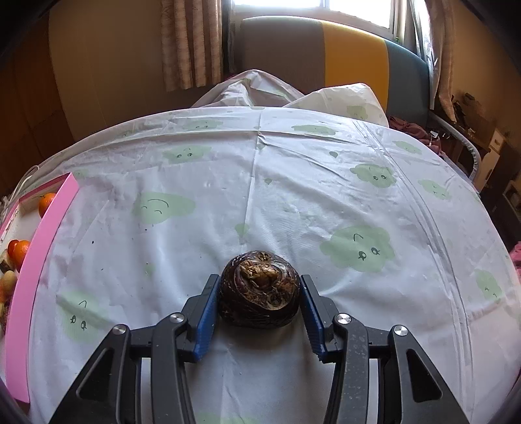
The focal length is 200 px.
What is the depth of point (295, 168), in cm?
20.6
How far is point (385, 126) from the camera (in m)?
0.415
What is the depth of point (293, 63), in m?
0.669
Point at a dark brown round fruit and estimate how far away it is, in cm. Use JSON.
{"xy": [259, 289], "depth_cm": 9.9}
